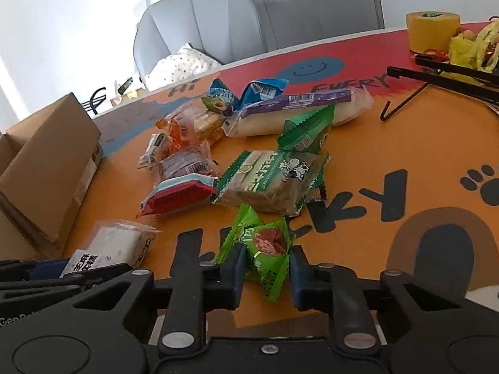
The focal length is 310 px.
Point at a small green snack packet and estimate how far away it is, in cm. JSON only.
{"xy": [305, 132], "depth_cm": 22.6}
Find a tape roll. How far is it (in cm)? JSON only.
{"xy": [430, 29], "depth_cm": 33.2}
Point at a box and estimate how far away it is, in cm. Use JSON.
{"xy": [17, 205], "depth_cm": 19.7}
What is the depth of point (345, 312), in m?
0.069
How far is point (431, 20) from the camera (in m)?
0.326
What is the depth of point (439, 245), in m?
0.161
